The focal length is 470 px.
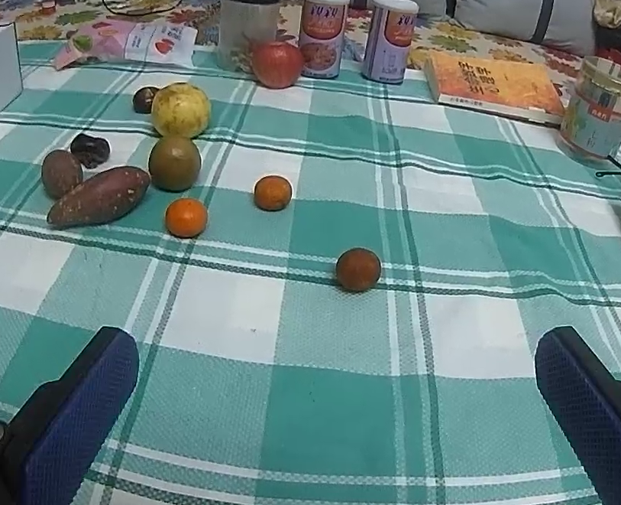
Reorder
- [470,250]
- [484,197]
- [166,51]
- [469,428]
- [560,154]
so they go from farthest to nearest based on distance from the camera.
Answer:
1. [166,51]
2. [560,154]
3. [484,197]
4. [470,250]
5. [469,428]

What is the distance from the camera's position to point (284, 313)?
0.322m

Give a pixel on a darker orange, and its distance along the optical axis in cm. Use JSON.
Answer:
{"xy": [358, 269], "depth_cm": 32.7}

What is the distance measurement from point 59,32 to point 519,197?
1.088m

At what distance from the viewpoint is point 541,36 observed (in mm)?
1260

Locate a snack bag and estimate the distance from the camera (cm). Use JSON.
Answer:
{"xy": [129, 43], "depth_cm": 59.6}

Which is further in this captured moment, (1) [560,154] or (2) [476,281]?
(1) [560,154]

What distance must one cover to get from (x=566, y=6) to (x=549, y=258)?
1.264m

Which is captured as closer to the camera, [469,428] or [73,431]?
[73,431]

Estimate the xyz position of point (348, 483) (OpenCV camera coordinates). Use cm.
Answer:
(1.9, 12.6, 23.4)

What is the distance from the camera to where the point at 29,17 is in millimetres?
1037

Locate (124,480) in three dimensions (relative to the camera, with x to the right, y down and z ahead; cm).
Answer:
(-10.0, 12.5, 21.8)

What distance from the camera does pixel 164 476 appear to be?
0.738 ft

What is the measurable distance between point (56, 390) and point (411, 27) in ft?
2.106

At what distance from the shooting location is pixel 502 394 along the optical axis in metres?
0.281

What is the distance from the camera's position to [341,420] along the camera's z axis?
0.264m

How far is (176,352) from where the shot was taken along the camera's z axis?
28.6 centimetres

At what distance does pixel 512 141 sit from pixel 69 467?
0.595 m

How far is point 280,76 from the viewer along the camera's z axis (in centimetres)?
57.5

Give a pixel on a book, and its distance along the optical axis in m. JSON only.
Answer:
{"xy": [492, 86], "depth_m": 0.623}
